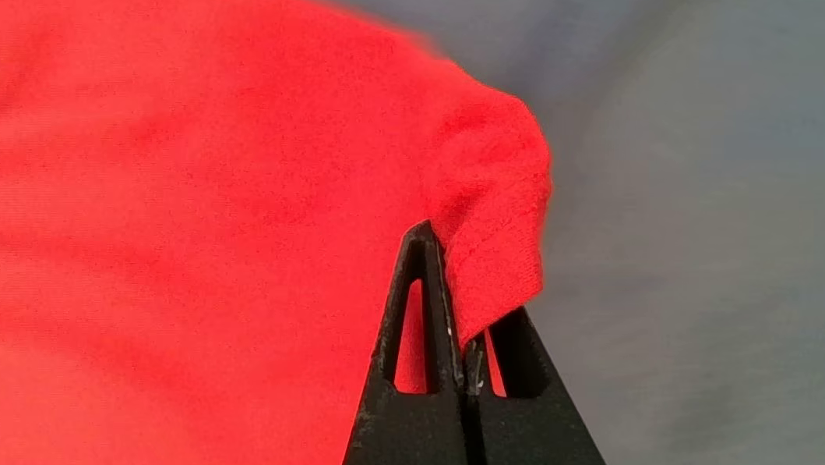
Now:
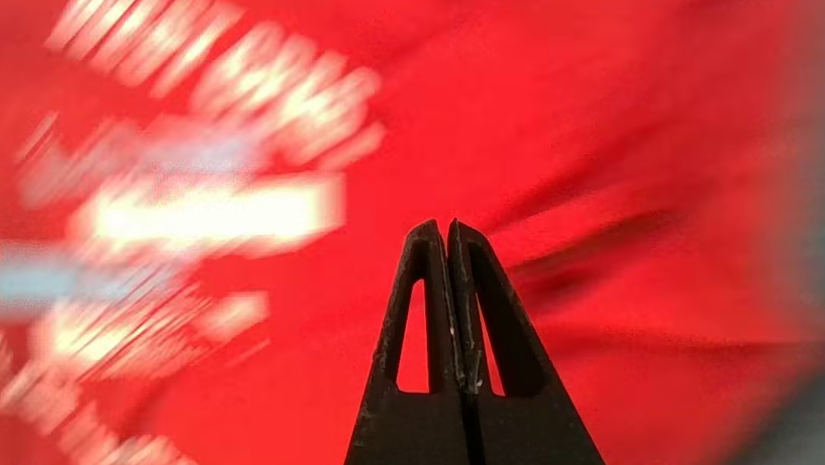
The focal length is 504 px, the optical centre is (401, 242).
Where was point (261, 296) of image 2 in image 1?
out of view
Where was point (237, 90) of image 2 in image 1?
out of view
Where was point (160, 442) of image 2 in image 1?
out of view
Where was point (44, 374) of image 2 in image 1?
out of view
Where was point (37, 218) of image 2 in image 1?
out of view
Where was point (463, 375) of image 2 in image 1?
on the gripper
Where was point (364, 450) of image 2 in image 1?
on the gripper
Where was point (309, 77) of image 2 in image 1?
out of view
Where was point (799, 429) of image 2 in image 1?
out of view
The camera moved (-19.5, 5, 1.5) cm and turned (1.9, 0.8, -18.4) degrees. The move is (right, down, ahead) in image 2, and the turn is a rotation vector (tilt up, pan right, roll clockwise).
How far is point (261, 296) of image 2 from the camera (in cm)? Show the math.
Match in image 1: out of view, so can't triangulate
Depth ≈ 19.9 cm
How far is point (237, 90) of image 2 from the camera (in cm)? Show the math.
Match in image 1: out of view, so can't triangulate
Depth ≈ 19.9 cm
